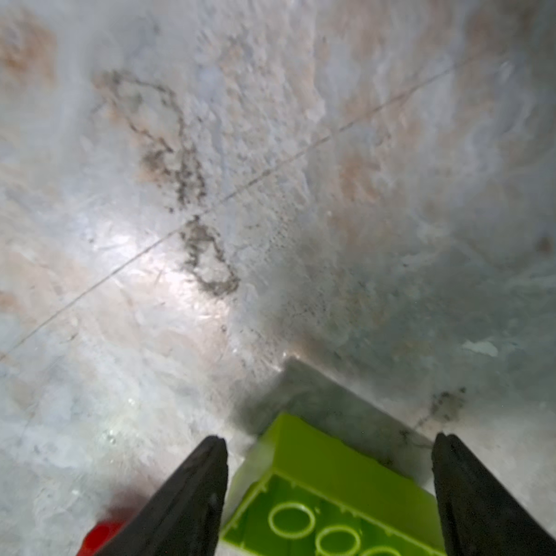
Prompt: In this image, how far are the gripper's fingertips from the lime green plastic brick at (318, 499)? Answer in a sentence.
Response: The Euclidean distance from the gripper fingertips to the lime green plastic brick at (318, 499) is 1.1cm.

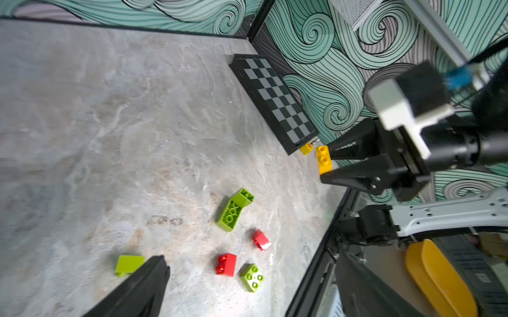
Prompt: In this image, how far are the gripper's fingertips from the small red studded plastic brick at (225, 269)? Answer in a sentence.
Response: The Euclidean distance from the gripper fingertips to the small red studded plastic brick at (225, 269) is 24.3cm.

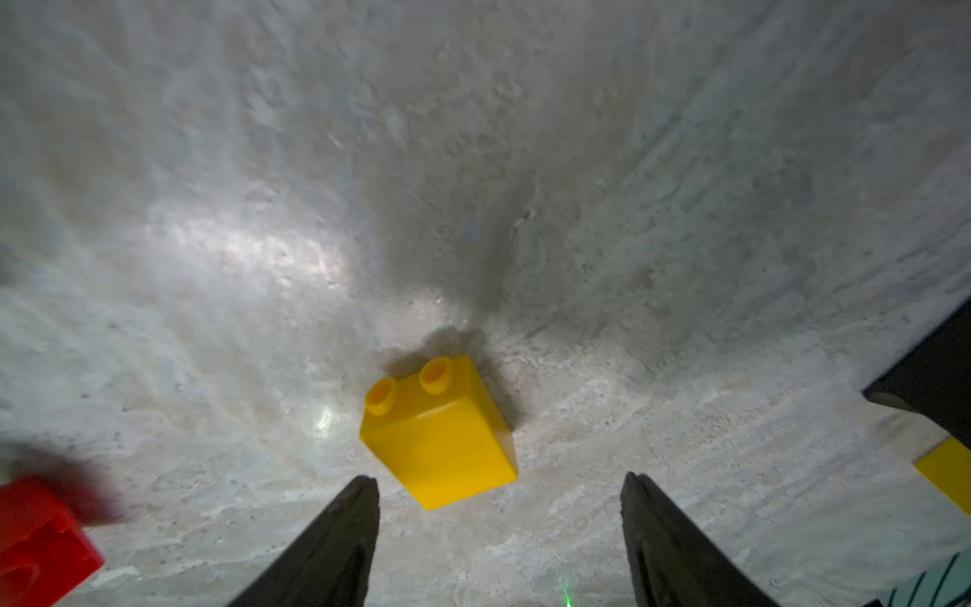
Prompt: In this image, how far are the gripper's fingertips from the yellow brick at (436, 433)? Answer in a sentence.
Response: The Euclidean distance from the gripper fingertips to the yellow brick at (436, 433) is 2.5cm.

